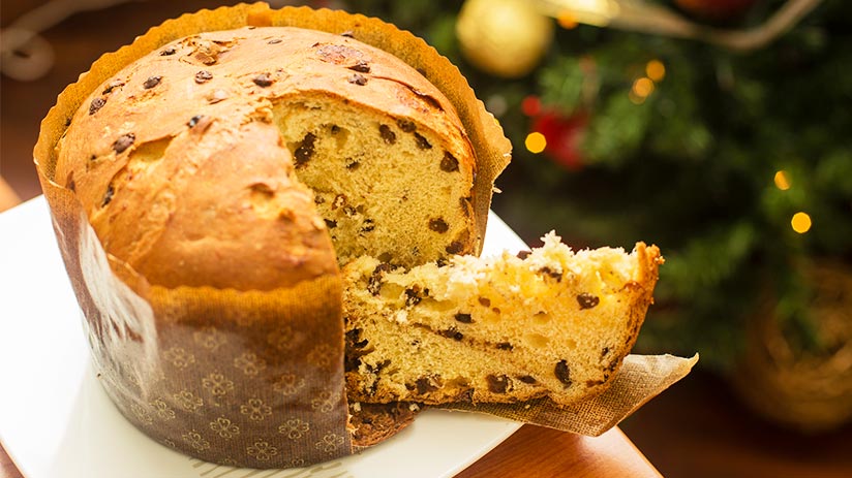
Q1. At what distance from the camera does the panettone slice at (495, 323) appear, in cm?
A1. That's 55.8 cm.

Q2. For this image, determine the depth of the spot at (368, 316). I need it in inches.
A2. Roughly 21.9 in from the viewpoint.

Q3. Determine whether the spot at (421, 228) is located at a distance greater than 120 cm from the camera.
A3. nope

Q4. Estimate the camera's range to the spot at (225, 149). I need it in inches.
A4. 20.0 in from the camera.

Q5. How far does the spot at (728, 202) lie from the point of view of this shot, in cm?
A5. It's 77.1 cm away.

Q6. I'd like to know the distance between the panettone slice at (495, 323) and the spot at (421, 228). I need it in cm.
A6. About 5.3 cm.

